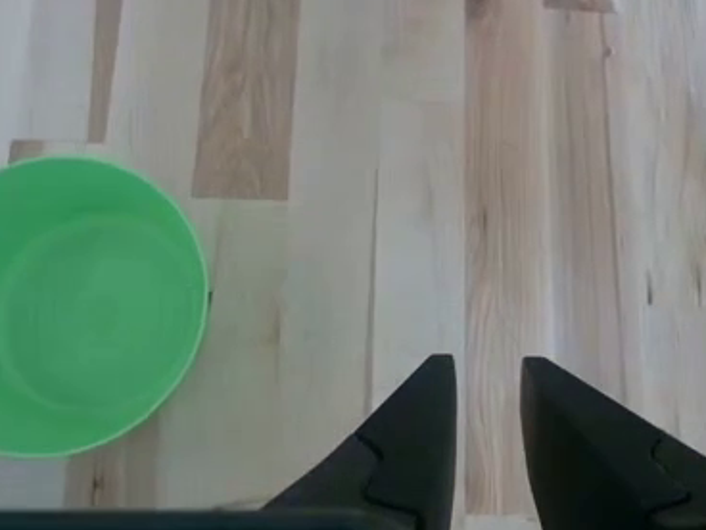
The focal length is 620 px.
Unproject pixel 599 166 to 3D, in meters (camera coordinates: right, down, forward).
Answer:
(0.128, -0.051, 0.309)

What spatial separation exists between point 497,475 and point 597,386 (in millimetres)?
64

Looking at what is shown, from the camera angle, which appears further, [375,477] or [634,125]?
[634,125]

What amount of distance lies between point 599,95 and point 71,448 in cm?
29.3

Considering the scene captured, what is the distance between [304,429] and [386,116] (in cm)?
15.8

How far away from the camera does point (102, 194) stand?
0.287 m

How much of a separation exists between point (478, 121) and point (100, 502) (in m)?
0.249

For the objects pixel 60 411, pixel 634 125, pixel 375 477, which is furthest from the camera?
pixel 634 125

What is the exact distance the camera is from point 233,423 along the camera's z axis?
0.287 meters

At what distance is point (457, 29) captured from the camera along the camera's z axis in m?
0.327

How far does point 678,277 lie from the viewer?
29.5 cm

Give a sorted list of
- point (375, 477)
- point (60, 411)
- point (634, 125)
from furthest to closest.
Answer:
point (634, 125)
point (60, 411)
point (375, 477)

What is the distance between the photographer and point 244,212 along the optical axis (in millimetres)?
308

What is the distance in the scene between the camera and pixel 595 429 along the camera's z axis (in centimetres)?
7.3

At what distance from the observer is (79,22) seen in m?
0.331

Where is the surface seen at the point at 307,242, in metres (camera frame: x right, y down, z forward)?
(-0.020, -0.010, 0.304)

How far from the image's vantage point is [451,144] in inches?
12.34

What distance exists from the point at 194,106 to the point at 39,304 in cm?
11.7

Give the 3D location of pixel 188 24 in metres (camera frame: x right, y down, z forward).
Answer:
(-0.082, -0.123, 0.330)

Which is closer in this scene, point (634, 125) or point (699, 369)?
point (699, 369)

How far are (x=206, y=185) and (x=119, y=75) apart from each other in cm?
7.2

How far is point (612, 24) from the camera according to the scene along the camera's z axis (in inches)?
12.86
